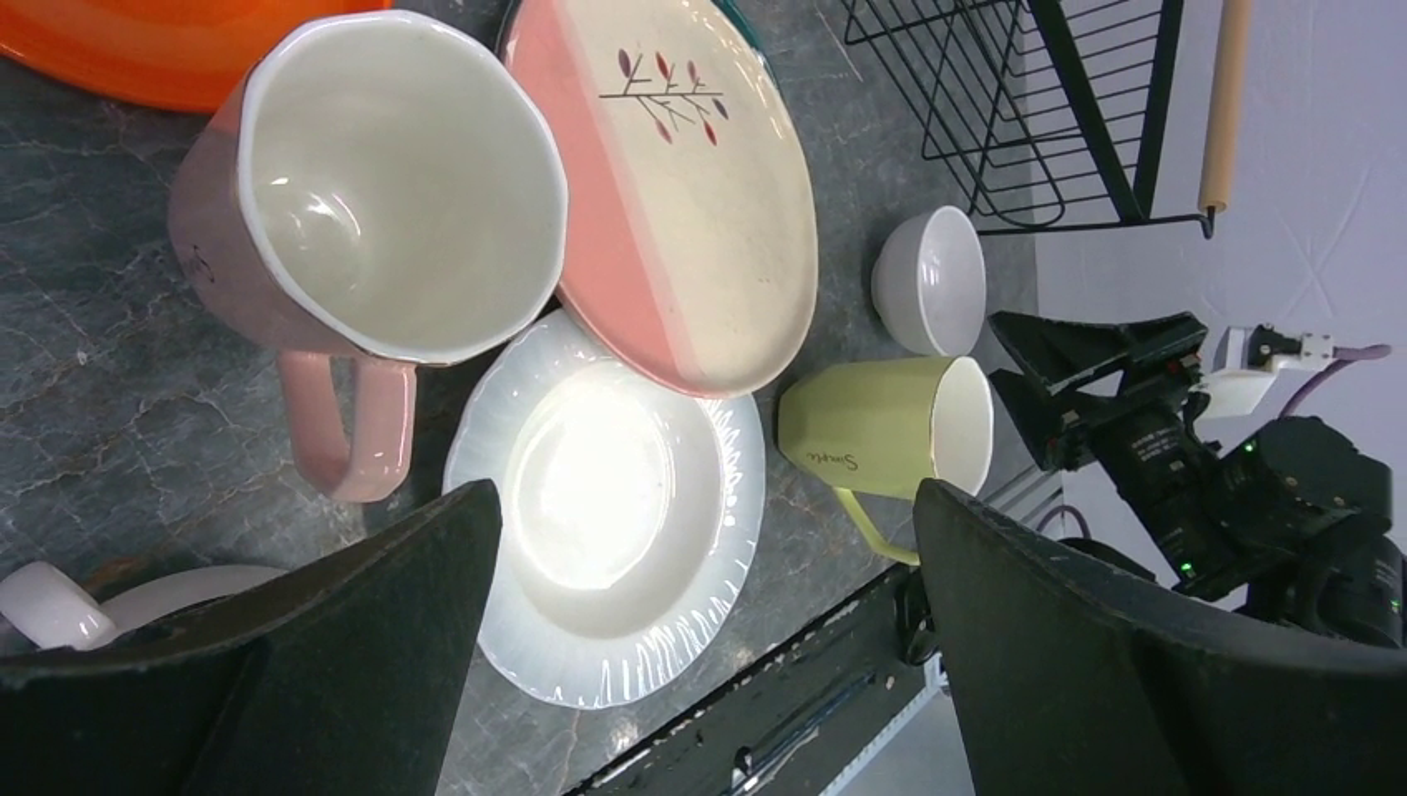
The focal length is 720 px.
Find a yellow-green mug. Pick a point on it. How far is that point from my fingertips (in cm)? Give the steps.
Where the fingertips would meet: at (705, 490), depth ≈ 14.9 cm
Yellow-green mug: at (881, 422), depth ≈ 38.7 cm
Forward = object depth - fingertip depth = 38.7 - 14.9 = 23.8 cm
Right of the fingertips ≈ 9.2 cm
Down from the fingertips ≈ -0.7 cm
Total distance = sqrt(forward^2 + right^2 + down^2) = sqrt(23.8^2 + 9.2^2 + (-0.7)^2) = 25.5 cm
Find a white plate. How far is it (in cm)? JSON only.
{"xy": [618, 460], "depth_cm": 34.7}
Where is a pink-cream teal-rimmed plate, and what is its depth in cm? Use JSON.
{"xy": [642, 73], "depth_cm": 33.1}
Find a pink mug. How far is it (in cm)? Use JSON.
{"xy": [369, 191], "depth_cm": 24.2}
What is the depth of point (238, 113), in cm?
14.5
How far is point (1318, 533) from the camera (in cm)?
38.3
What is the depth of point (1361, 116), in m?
0.63
